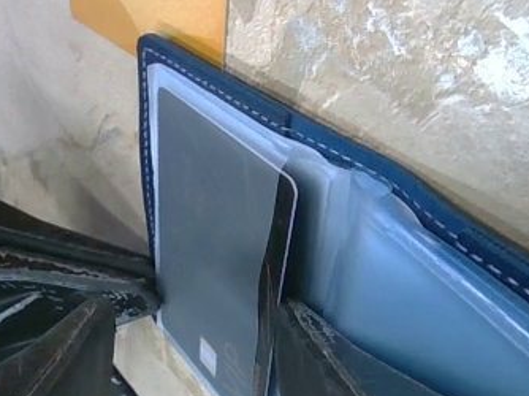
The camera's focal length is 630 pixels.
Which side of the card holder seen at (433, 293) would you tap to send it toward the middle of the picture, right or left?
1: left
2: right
2
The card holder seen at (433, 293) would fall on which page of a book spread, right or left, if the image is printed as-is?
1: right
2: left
1
